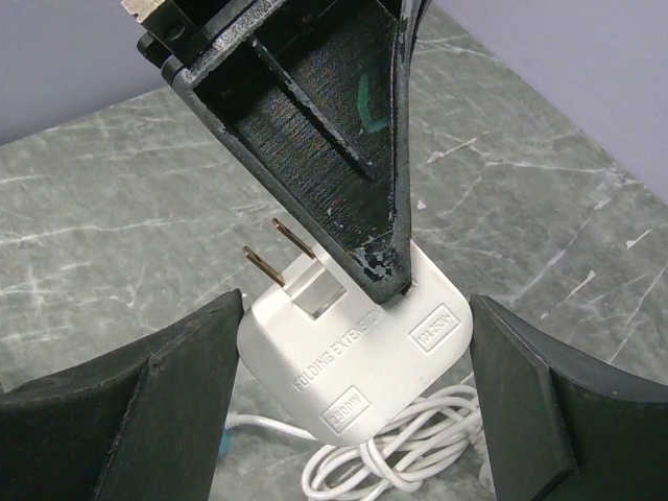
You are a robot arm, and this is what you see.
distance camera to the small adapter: 138 mm.
